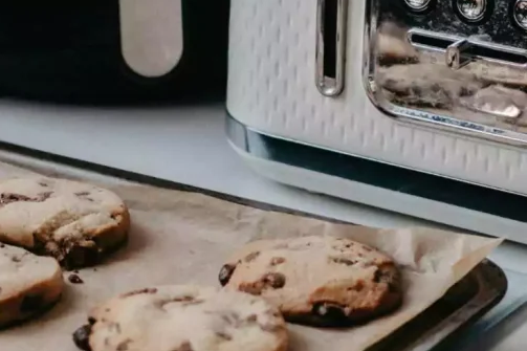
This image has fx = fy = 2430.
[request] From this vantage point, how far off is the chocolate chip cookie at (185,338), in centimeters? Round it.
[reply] 88
